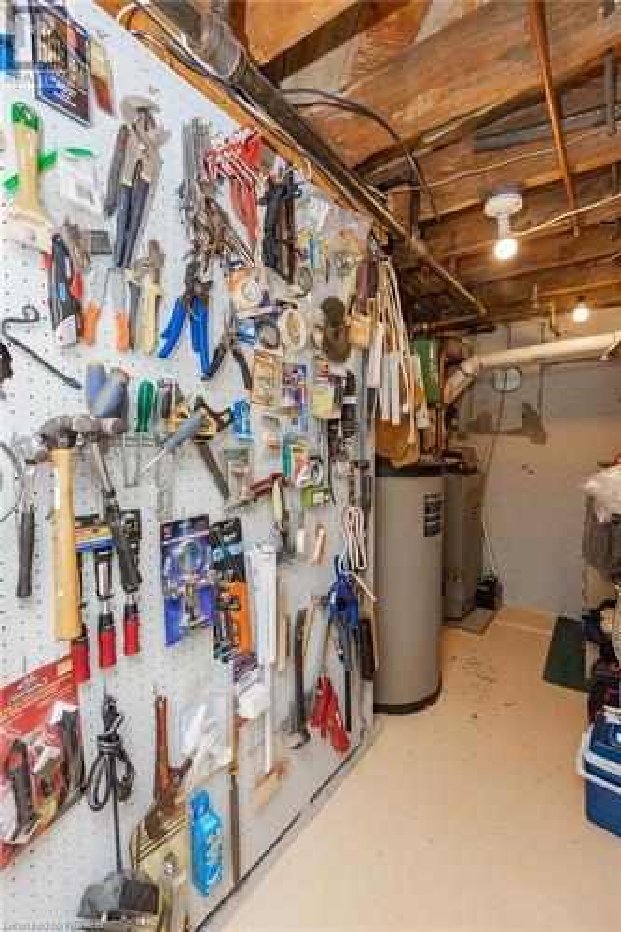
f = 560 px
Kindly provide the distance between the claw hammer with wooden handle at [64, 528] and the black electrical cord at [109, 770]. Use centimetres. Roughly is fine. Answer in JSON.
Answer:
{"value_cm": 44}
the depth at the claw hammer with wooden handle at [64, 528] (centimetres)? Roughly is fine. Answer in JSON.
Answer:
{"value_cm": 82}
Depth estimate for pixel [209, 360], please. Use centimetres. Roughly is fine. Answer in JSON.
Answer:
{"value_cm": 111}
Find which of the black electrical cord at [109, 770] and pixel [469, 68] lies farther from the camera. Answer in JSON.
Answer:
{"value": "pixel [469, 68]"}
Pixel [133, 137] is how far from the camera (centimetres)? Roughly is fine. Answer in JSON.
Answer:
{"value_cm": 95}
what is distance of pixel [129, 299] to the camera
Use centimetres. Roughly is fine. Answer in JSON.
Answer:
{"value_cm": 95}
